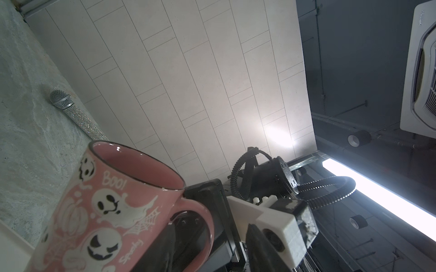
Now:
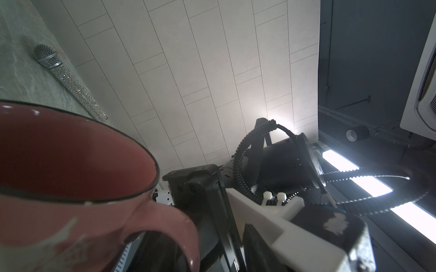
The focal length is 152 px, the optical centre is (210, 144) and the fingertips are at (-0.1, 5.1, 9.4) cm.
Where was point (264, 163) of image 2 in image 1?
[253, 180]
